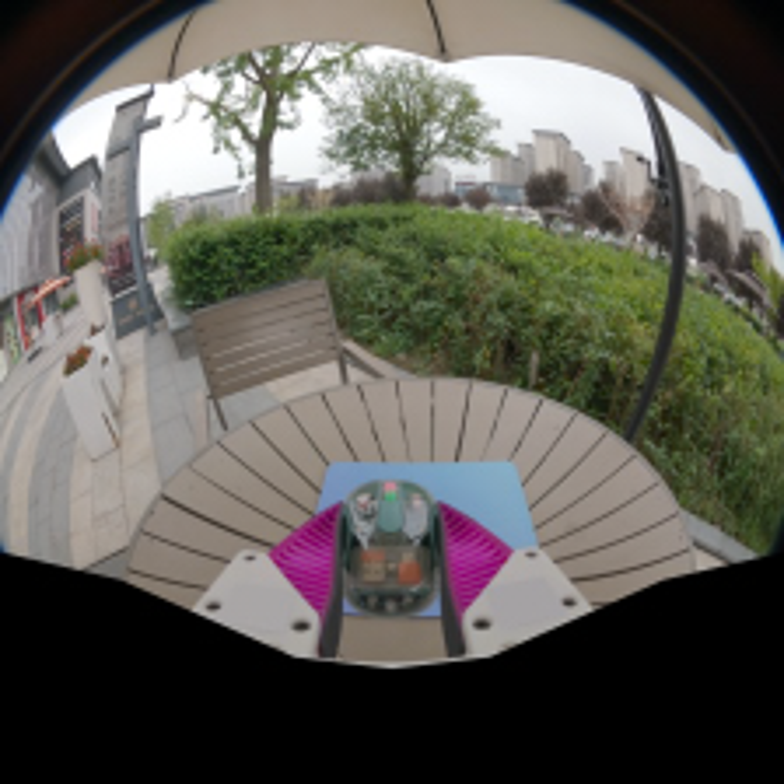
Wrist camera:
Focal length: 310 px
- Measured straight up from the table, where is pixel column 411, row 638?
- About 0.0 centimetres
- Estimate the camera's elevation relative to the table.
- About 31.5 centimetres
